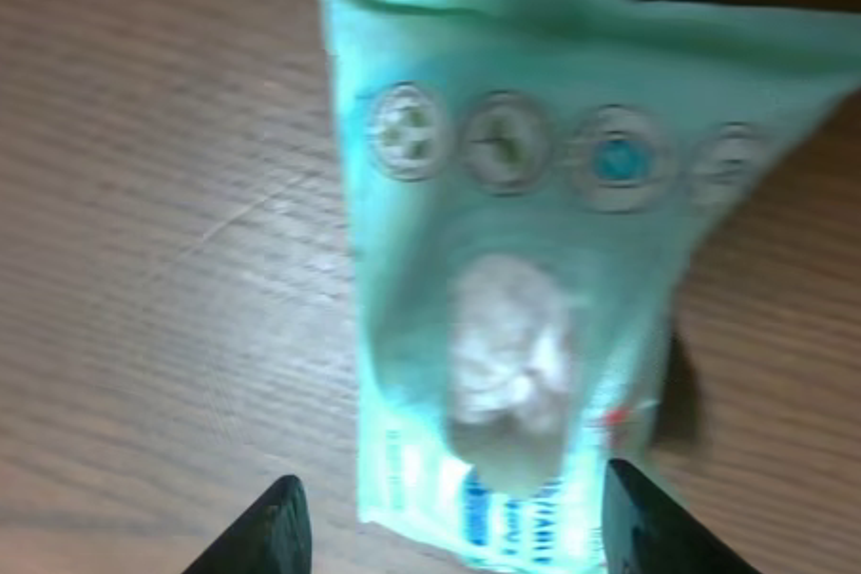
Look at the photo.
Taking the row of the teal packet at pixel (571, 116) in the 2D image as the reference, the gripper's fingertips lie below it.
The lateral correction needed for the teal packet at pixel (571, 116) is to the right.
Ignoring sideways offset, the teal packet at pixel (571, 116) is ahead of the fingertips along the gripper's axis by 22 millimetres.
